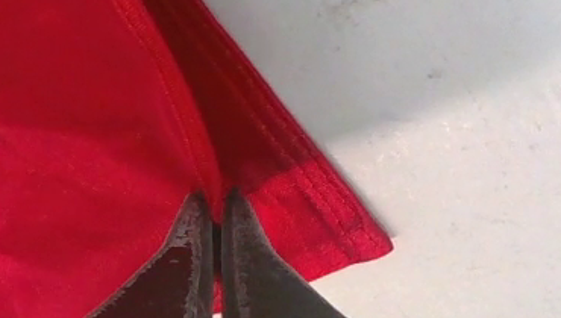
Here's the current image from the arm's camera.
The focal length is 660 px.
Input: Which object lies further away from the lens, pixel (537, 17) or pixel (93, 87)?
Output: Pixel (93, 87), I'd say.
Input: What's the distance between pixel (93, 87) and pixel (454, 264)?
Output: Roughly 3.7 inches in a straight line.
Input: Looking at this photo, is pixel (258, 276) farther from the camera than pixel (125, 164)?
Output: No.
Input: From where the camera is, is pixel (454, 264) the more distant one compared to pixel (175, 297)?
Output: Yes.
